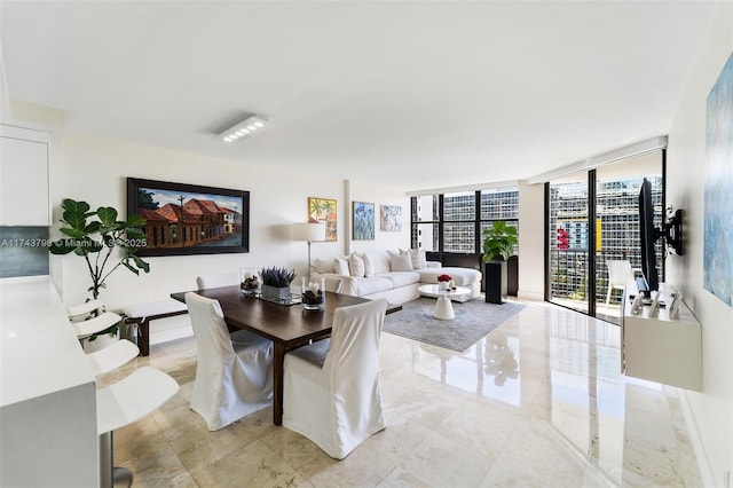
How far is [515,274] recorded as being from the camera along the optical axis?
6.35 m

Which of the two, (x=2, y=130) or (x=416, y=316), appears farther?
(x=416, y=316)

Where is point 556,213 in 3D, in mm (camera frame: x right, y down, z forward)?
(3346, -536, 5520)

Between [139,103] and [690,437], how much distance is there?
15.1 feet

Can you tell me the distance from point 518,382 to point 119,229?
417 cm

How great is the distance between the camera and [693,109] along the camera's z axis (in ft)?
6.83

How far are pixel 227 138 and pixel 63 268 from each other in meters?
2.16

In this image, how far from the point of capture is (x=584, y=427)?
6.94ft

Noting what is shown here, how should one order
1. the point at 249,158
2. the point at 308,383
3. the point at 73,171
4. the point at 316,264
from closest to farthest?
the point at 308,383 → the point at 73,171 → the point at 249,158 → the point at 316,264

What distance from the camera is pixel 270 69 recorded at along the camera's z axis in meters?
1.99

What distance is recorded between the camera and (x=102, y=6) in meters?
1.44

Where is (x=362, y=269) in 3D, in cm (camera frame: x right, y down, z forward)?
(-7, 46, 561)

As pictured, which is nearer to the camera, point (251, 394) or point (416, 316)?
point (251, 394)

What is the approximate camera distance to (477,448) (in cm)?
192

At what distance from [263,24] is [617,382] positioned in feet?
12.4

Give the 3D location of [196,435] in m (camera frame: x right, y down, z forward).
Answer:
(-1.12, 1.26, 2.06)

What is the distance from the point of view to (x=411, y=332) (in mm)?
4121

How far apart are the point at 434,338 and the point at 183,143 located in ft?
12.4

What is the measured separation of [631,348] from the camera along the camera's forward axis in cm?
204

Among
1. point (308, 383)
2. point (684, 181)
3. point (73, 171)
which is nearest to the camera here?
point (308, 383)

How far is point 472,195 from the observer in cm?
702

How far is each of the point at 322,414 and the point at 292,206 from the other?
12.6 ft

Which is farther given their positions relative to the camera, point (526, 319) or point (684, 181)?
point (526, 319)
